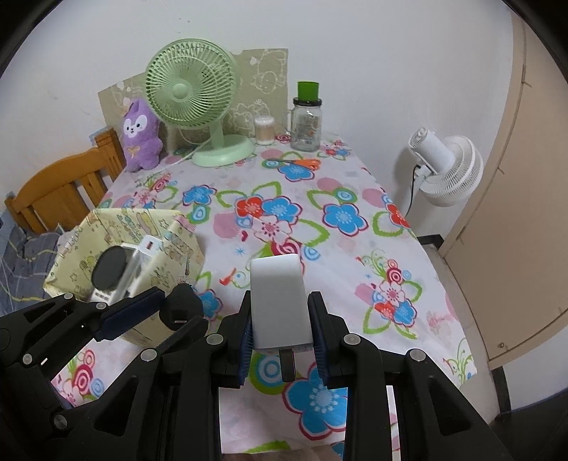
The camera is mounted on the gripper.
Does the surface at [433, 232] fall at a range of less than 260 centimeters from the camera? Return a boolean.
True
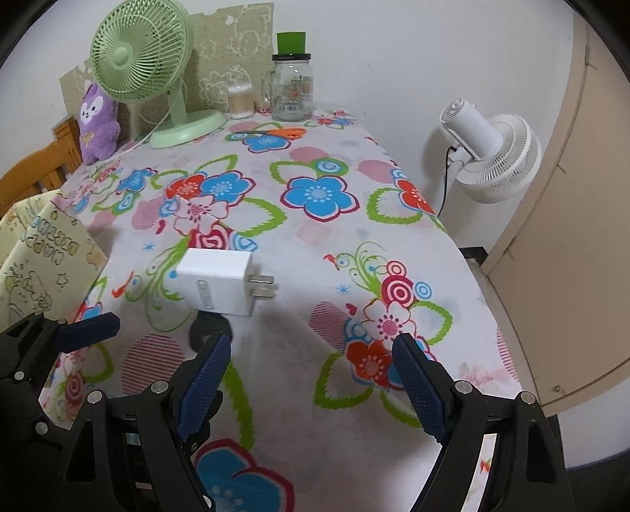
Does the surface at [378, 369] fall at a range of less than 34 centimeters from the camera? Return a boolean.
True
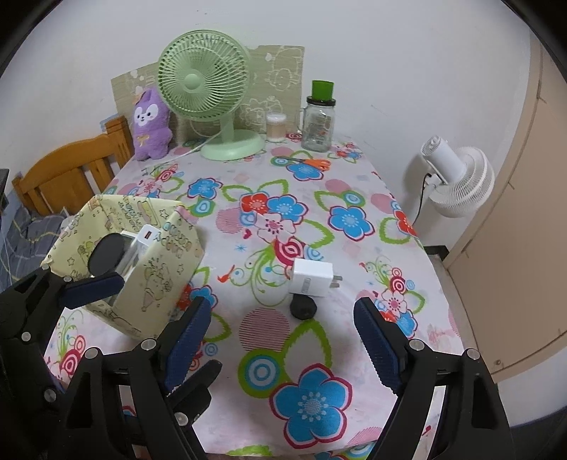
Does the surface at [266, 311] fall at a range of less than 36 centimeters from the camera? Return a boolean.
True
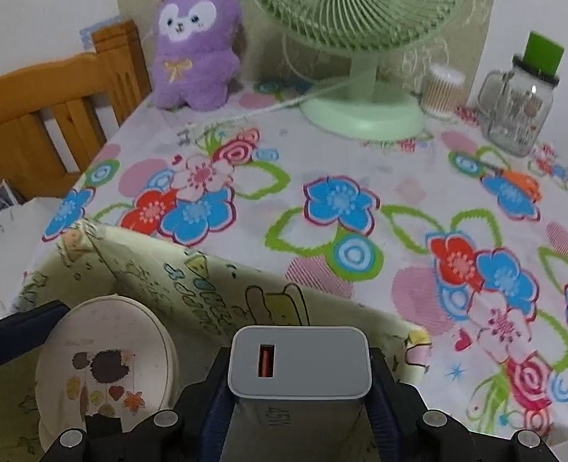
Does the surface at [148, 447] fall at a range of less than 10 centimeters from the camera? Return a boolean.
True
